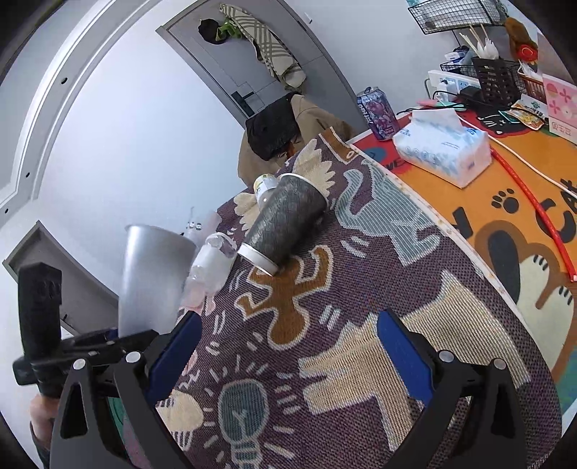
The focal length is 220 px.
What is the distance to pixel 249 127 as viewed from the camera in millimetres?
945

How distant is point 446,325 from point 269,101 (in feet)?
5.661

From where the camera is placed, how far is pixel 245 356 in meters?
0.250

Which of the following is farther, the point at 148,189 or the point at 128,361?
the point at 148,189

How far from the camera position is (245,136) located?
991 mm

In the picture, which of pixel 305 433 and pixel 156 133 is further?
pixel 156 133

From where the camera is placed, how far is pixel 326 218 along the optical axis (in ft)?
1.109

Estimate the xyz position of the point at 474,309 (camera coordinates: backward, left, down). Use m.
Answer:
(-0.127, -0.150, 0.050)

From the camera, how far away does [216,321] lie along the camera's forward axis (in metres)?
0.332

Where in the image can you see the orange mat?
(505, 202)

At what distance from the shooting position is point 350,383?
16.0 centimetres

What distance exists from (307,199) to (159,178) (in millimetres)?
1809

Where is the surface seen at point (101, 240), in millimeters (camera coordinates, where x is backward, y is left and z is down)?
(-1808, 2080, -78)

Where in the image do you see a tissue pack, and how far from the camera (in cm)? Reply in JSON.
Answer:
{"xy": [442, 148], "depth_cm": 21.0}

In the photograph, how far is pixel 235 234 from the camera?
0.508 m

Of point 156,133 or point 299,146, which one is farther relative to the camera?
point 156,133

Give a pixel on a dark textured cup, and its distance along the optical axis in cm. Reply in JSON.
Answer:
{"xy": [285, 226], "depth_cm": 29.4}

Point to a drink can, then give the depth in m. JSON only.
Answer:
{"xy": [379, 114], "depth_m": 0.356}

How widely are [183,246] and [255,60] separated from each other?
5.524 feet

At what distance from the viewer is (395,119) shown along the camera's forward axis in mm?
366

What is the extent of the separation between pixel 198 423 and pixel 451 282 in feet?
1.102
